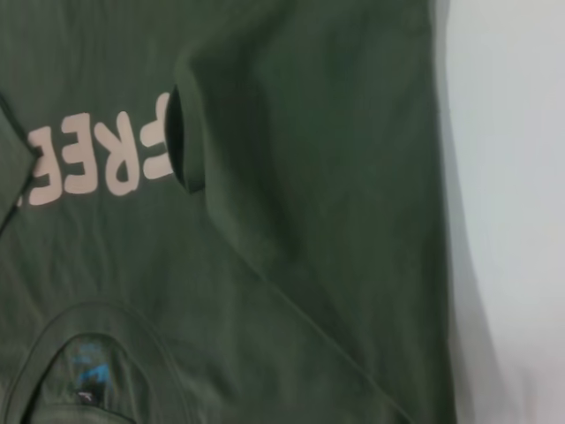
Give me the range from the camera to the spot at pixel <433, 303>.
22.6 cm.
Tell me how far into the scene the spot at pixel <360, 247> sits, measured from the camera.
23.9 cm.
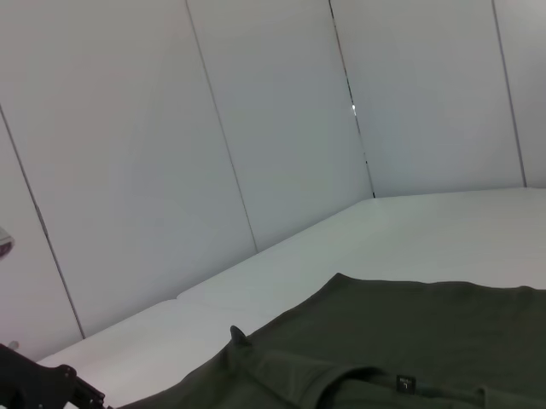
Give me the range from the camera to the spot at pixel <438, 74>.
106.1 cm.
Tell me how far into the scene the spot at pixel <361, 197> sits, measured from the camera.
129.0 cm.
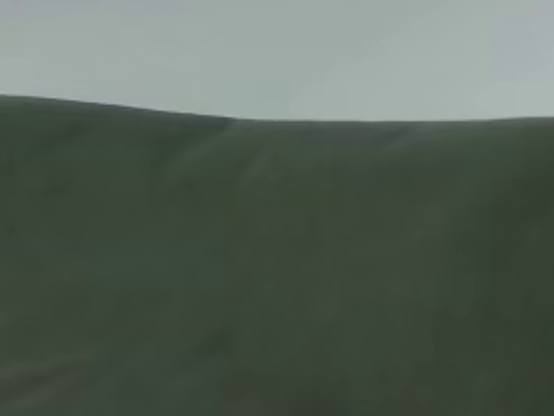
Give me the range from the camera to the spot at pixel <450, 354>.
31.9 cm.
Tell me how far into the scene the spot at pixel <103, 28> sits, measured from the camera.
65.4 cm.
